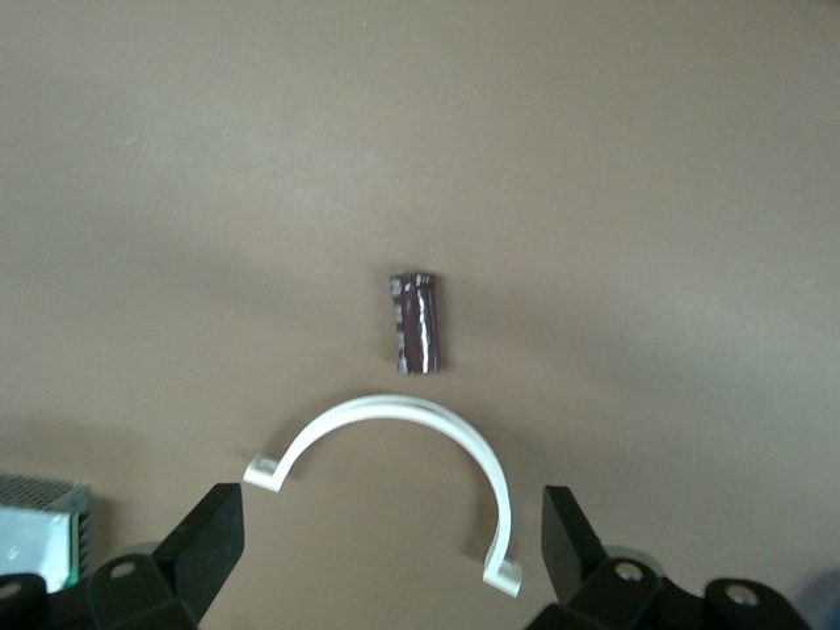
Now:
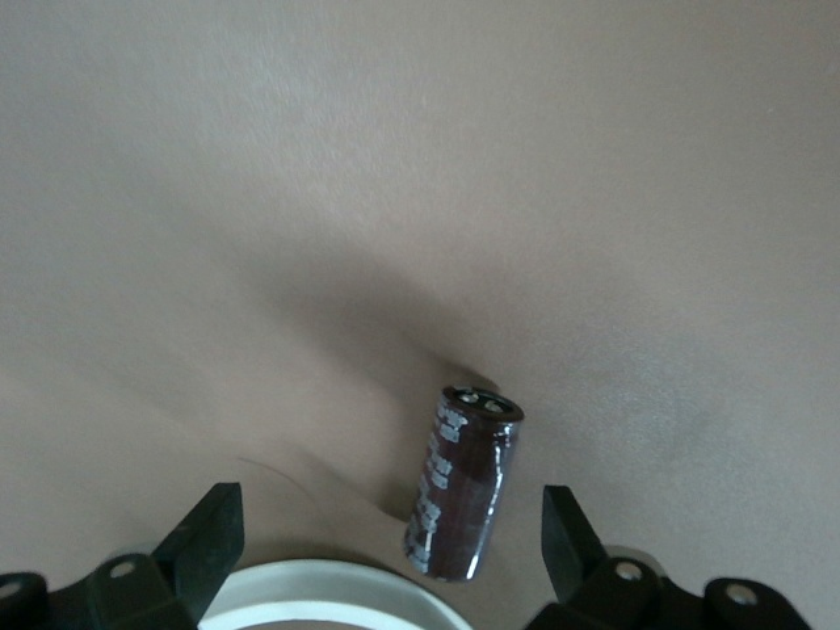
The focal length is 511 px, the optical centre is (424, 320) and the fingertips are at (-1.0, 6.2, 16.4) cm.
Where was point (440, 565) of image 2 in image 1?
[411, 364]
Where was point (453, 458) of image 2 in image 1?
[400, 304]
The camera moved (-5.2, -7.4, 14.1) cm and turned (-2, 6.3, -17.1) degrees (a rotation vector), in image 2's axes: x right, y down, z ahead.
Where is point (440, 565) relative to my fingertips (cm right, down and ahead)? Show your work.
In image 1: (411, 364)
Lens distortion: small
Without the rotation = (411, 364) rotated by (2, -6.3, 17.1) degrees = (345, 332)
Parallax in y = 332 − 565 = -233 px
Pixels from centre = 332 − 320 = 12 px
Depth = (focal length × move down − pixels from centre × move ahead) ÷ parallax = (511 × (-7.4) − 12 × 14.1) ÷ (-233) = (-3781.4 − 169.2) ÷ (-233) = -3950.6 ÷ (-233) = 17.0 cm
Right of the camera = (x − centre x) × depth ÷ focal length = (440 − 424) × 17.0 ÷ 511 = 0.5 cm
Down from the camera = (y − centre y) × depth ÷ focal length = (565 − 320) × 17.0 ÷ 511 = 8.2 cm
From the fingertips = (right, down, depth) − fingertips = (0.5, 8.2, 17.0) − (-1.0, 6.2, 16.4) = (1.5, 2.0, 0.6) cm
Between the fingers? no
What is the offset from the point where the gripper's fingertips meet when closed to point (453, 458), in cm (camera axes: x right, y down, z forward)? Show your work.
In image 1: (400, 304)
Lens distortion: small
Without the rotation = (400, 304) rotated by (2, -6.3, 17.1) degrees = (352, 271)
Parallax in y = 271 − 458 = -187 px
Pixels from centre = 271 − 320 = -49 px
Depth = (focal length × move down − pixels from centre × move ahead) ÷ parallax = (511 × (-7.4) − (-49) × 14.1) ÷ (-187) = (-3781.4 − (-690.9)) ÷ (-187) = -3090.5 ÷ (-187) = 16.5 cm
Right of the camera = (x − centre x) × depth ÷ focal length = (453 − 424) × 16.5 ÷ 511 = 0.9 cm
Down from the camera = (y − centre y) × depth ÷ focal length = (458 − 320) × 16.5 ÷ 511 = 4.5 cm
From the fingertips = (right, down, depth) − fingertips = (0.9, 4.5, 16.5) − (-1.0, 6.2, 16.4) = (1.9, -1.7, 0.1) cm
Between the fingers? maybe
